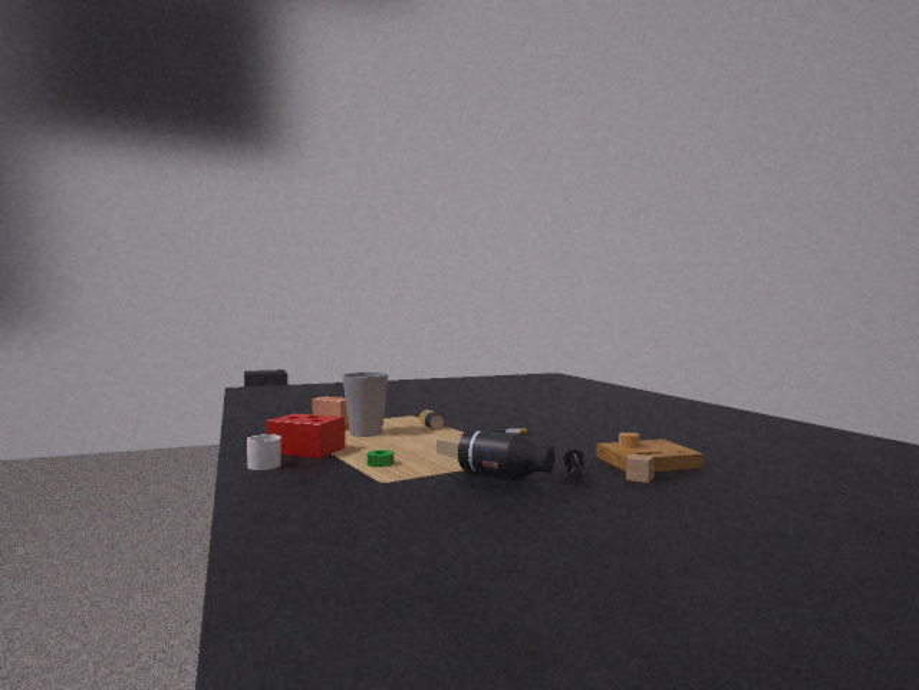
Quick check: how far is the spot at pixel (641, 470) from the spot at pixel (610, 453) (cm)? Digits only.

8.3

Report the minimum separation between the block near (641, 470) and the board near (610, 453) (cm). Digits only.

0.6

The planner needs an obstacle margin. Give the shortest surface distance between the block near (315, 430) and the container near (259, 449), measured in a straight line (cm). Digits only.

3.9

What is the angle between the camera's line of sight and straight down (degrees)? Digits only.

87

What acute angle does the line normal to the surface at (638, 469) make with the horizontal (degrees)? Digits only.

0

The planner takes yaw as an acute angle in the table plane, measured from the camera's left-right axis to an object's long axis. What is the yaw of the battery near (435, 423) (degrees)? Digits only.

67

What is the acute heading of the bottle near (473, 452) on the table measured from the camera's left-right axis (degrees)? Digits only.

29

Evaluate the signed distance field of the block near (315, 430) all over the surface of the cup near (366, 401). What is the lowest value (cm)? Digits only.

7.1

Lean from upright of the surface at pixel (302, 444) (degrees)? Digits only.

0

